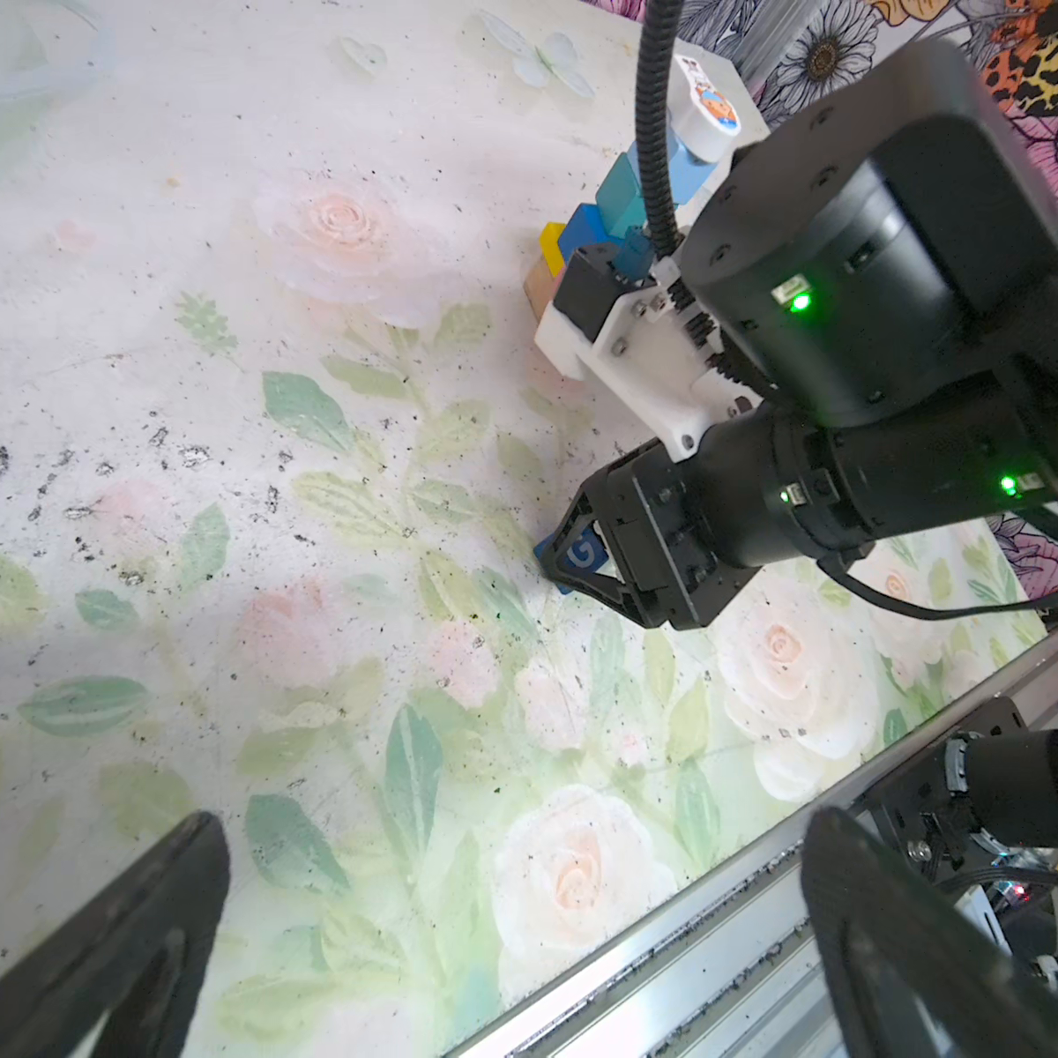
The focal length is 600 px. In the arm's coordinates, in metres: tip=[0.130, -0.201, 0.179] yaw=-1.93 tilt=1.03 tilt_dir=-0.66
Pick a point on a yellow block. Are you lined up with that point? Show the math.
Yellow block: at (555, 229)
Where the gripper would land, going straight down: (313, 856)
Offset right in the picture ≈ 0.089 m
Offset up in the picture ≈ 0.322 m
Picture right, in the arm's axes = (cos(yaw), sin(yaw)) = (cos(-1.93), sin(-1.93)) = (-0.352, -0.936)
Picture up, in the arm's axes = (-sin(yaw), cos(yaw)) = (0.936, -0.352)
Move = offset right × picture right + offset up × picture up = 0.089 × (-0.352, -0.936) + 0.322 × (0.936, -0.352) = (0.270, -0.197) m
Goal = tip + move = (0.130, -0.201) + (0.270, -0.197) = (0.400, -0.398) m
Distance to move = √(0.270² + (-0.197)²) = 0.334 m
Lined up (within 0.02 m)? 0.334 ≥ 0.02, so no
